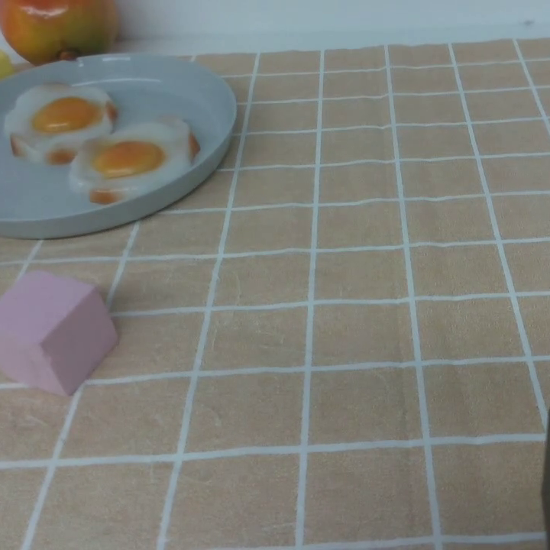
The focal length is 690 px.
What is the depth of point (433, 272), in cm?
34.2
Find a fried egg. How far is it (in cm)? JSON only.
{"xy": [62, 115], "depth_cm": 44.4}
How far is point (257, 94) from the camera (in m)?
0.484
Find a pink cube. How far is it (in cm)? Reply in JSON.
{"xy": [48, 334], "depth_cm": 27.2}
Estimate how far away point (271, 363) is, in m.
0.302
